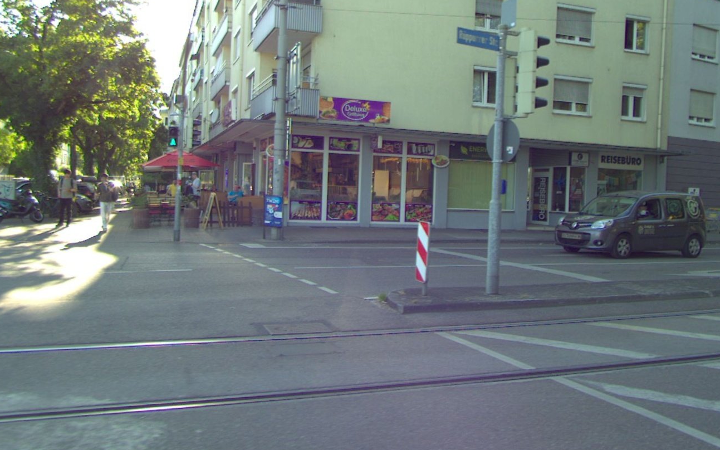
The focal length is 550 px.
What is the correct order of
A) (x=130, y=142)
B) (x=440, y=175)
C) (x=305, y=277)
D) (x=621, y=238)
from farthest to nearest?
1. (x=130, y=142)
2. (x=440, y=175)
3. (x=621, y=238)
4. (x=305, y=277)

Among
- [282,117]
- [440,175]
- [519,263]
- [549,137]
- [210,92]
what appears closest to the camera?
[519,263]

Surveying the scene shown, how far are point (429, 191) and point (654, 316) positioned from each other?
44.8ft

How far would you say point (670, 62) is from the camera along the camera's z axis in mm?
25459

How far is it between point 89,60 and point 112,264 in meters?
10.9

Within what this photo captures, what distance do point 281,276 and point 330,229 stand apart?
28.8 feet

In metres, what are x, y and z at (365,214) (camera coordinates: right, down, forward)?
(0.17, -0.39, 19.80)

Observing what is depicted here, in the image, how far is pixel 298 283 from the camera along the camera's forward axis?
27.2 ft

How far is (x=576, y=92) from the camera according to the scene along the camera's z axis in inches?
906

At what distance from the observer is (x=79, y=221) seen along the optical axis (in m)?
16.9

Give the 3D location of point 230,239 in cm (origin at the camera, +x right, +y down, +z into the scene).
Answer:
(-361, 38, 1495)

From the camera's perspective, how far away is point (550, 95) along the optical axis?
22.7 metres

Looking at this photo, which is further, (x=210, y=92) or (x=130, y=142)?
(x=130, y=142)

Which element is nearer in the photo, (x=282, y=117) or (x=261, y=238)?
(x=261, y=238)

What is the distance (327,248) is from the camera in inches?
531

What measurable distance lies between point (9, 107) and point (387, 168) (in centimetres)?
1521

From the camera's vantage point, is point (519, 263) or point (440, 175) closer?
point (519, 263)

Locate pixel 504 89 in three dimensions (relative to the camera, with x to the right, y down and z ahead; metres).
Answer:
(2.02, -1.85, 7.92)

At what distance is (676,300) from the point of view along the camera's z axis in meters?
8.38

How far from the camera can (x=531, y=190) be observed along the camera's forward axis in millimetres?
25019

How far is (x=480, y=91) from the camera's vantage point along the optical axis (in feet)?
70.0

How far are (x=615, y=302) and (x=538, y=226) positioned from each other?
593 inches

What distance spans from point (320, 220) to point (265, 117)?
404cm
